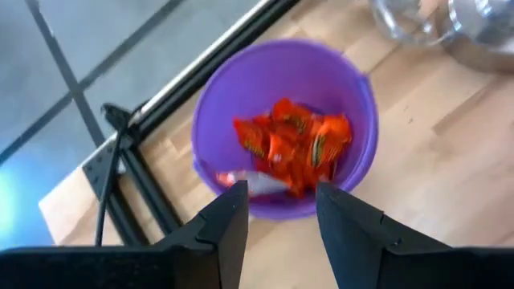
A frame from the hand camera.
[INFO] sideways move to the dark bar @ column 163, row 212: Left: 13.1 centimetres
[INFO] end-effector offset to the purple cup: Right: 2.0 centimetres, up: 4.1 centimetres, forward: 16.0 centimetres
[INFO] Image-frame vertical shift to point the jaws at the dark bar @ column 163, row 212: Down
